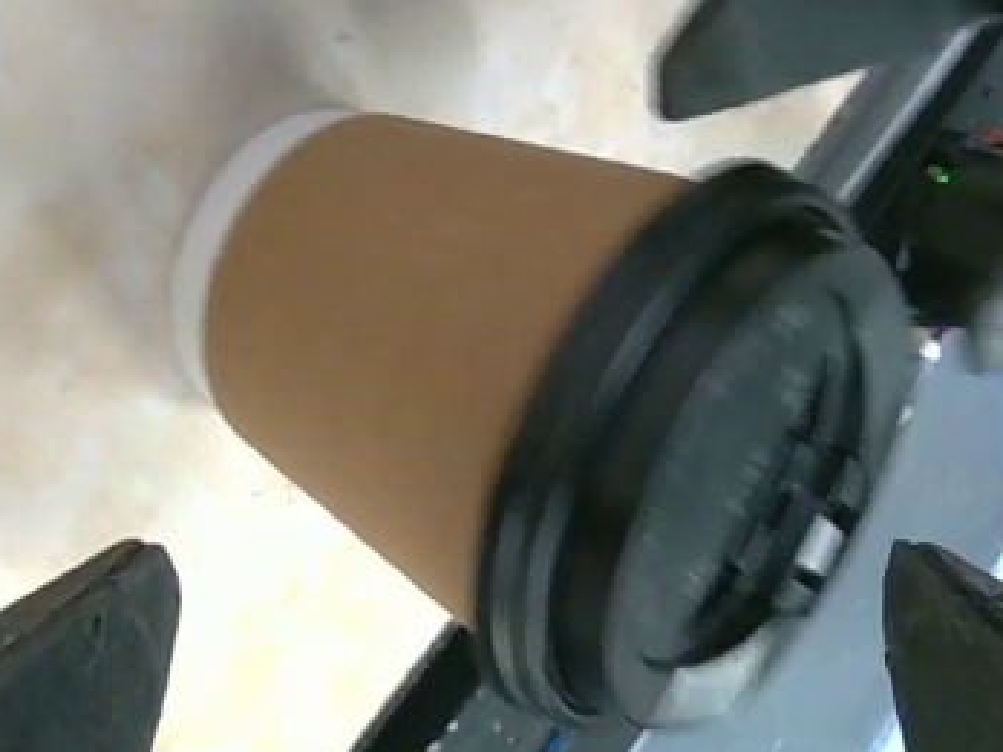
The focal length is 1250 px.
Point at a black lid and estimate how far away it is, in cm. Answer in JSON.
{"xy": [713, 416], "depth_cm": 16.0}
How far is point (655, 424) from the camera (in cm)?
15.3
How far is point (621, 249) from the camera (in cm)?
16.1
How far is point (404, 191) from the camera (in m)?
0.19
